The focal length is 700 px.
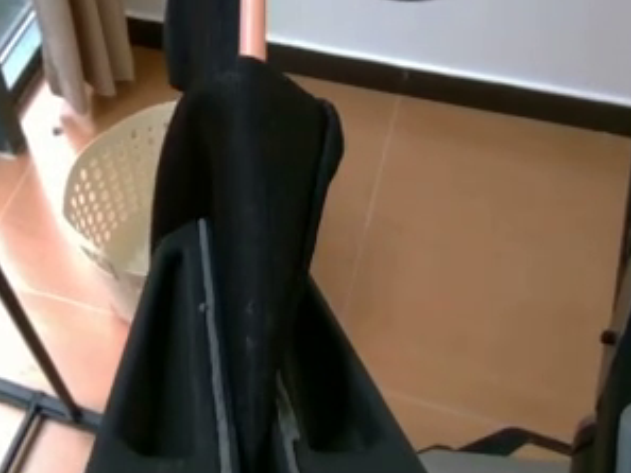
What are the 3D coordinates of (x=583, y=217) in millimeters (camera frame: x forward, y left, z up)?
(1601, -549, 37)

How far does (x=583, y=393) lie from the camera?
4.495 feet

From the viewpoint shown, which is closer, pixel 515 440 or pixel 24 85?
pixel 515 440

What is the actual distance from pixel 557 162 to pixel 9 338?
4.136 ft

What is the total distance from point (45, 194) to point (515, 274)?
1.042 m

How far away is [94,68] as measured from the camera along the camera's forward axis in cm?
161.2

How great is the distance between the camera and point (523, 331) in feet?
4.714

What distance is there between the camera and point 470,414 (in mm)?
1331

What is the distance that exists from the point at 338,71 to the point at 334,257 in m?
0.526

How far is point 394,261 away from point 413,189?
19.9cm

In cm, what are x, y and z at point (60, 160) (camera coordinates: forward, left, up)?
(160.8, 61.9, 19.0)

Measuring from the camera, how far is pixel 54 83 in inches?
63.21

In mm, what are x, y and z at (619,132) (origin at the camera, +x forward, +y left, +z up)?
(1727, -662, 230)

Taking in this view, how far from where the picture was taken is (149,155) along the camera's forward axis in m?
1.344

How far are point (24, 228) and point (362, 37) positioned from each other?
35.63 inches

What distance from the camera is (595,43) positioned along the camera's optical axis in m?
1.588

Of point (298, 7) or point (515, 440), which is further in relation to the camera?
point (298, 7)

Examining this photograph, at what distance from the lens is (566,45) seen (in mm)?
1605

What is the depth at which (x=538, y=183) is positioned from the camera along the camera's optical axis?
164.9 centimetres

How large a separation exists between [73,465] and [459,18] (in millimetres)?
1232
